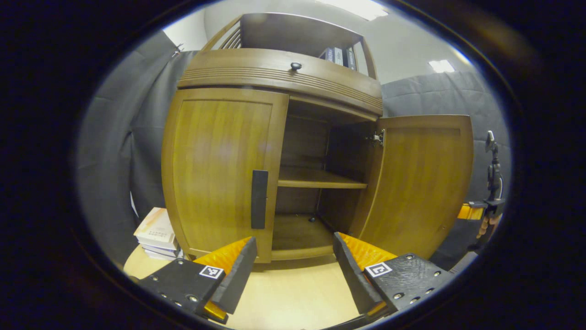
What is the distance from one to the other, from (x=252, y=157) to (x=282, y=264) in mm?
527

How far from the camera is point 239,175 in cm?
30.6

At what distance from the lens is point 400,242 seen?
0.227 meters

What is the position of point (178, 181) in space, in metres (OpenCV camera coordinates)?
(-0.264, 0.039, 0.267)

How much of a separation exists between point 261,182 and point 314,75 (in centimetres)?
32.4

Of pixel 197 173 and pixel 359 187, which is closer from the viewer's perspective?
pixel 197 173

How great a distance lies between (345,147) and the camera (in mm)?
559

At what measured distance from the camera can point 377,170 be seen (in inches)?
13.57

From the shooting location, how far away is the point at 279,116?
30.6cm

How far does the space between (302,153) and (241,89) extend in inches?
19.31

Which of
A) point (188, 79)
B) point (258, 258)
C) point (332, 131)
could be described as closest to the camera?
point (188, 79)

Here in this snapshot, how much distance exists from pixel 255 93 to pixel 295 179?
259 millimetres

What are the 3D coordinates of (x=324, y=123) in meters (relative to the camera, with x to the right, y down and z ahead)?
(0.169, -0.259, 0.718)

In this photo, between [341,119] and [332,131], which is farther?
[332,131]

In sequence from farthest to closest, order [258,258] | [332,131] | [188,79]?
[332,131], [258,258], [188,79]

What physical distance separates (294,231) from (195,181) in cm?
48.3

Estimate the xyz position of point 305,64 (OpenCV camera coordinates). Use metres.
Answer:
(0.035, -0.306, 0.296)

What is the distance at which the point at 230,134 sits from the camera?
11.23 inches

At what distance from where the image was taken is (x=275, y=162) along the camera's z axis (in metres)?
0.321

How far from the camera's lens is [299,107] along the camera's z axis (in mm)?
410

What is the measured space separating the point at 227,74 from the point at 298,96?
185 millimetres

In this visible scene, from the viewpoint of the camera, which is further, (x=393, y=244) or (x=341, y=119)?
(x=341, y=119)

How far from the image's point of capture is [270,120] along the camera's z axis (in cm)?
30.2
